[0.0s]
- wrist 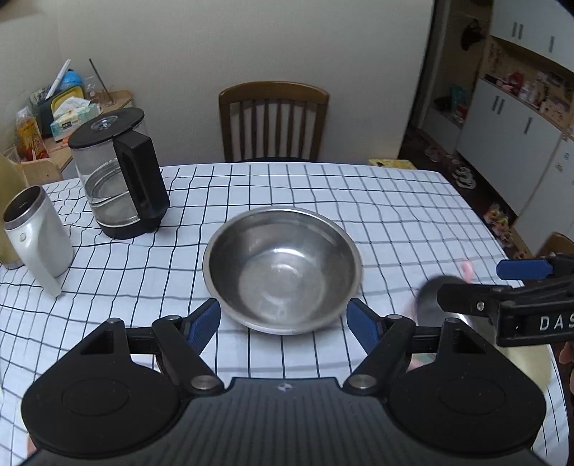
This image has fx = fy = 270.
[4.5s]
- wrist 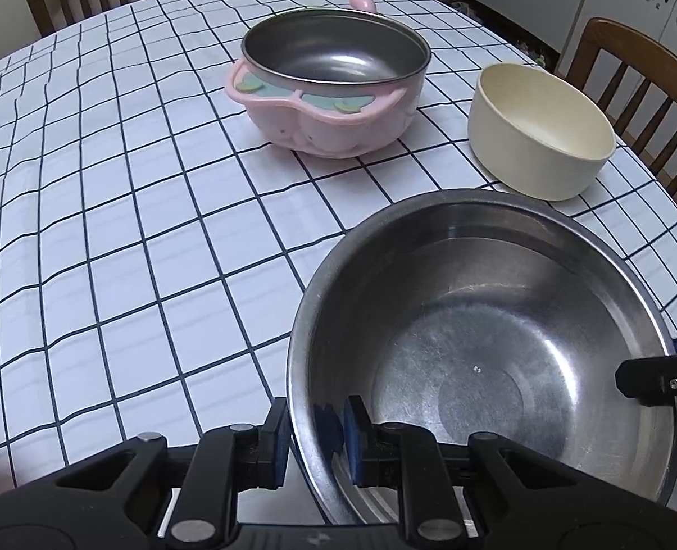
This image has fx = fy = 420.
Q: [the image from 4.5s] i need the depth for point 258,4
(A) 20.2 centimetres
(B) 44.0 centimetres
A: B
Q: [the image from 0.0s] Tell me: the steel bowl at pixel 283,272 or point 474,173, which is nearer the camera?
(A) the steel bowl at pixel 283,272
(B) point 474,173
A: A
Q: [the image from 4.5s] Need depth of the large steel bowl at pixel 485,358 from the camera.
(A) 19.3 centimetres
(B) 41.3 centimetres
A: A
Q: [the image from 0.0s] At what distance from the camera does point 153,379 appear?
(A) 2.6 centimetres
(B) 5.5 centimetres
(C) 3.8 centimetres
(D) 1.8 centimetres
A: B
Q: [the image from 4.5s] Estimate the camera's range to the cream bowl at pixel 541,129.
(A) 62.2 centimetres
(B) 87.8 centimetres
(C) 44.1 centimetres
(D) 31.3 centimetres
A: D
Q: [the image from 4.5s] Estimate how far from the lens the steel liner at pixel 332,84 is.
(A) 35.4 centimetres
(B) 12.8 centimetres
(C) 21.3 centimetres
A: C
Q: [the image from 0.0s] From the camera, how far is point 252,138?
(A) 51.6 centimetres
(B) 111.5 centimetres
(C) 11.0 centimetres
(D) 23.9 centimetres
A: B
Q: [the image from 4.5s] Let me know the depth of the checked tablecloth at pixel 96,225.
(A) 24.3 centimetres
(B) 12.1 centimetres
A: A
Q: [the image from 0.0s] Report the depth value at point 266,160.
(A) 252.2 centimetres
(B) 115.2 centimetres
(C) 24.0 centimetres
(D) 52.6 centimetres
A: B
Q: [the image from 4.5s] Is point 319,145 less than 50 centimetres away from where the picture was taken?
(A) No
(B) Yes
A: B
